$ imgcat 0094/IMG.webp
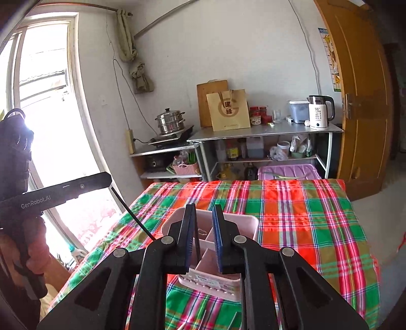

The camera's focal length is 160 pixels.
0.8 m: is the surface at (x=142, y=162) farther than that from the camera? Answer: Yes
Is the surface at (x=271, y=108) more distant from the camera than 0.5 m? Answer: Yes
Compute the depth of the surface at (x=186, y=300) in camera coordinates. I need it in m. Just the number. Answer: 0.22
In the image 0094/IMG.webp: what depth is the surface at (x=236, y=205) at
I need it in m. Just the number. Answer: 0.45
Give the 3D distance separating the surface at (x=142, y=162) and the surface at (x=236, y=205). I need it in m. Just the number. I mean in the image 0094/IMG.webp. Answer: 1.35
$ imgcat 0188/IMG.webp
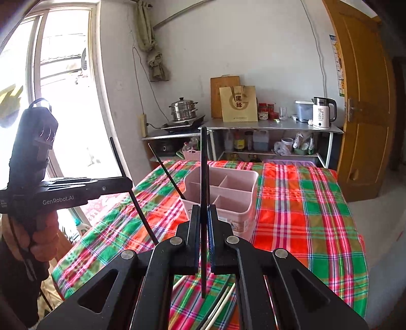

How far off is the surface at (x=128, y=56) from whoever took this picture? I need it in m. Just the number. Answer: 1.12
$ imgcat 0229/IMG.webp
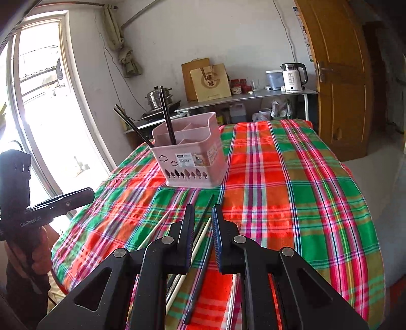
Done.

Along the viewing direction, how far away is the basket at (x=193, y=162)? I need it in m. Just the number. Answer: 0.32
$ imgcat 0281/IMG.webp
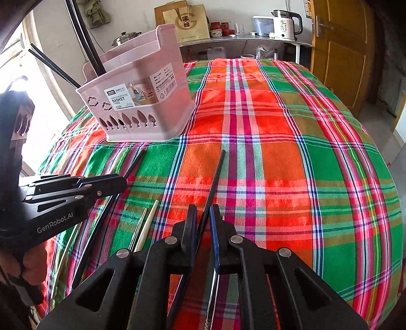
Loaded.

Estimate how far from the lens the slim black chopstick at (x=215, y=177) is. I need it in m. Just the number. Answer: 0.15
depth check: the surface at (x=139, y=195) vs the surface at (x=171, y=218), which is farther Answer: surface at (x=139, y=195)
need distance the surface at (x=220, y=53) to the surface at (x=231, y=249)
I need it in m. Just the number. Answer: 1.44
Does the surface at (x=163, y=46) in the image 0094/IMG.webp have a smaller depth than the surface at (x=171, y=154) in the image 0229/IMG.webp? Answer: No
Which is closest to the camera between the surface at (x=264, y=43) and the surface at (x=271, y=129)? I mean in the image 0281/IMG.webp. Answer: surface at (x=271, y=129)
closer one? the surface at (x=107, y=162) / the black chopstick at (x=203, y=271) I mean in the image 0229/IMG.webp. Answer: black chopstick at (x=203, y=271)
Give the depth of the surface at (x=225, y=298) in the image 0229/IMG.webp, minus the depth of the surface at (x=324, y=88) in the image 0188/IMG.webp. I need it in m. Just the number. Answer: -0.87
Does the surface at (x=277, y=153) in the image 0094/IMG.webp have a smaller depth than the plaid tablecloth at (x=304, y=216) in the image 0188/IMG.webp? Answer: No
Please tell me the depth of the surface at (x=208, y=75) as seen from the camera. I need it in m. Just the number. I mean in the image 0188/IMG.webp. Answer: 1.43
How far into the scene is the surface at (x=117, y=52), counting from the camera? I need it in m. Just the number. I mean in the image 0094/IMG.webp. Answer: 1.08
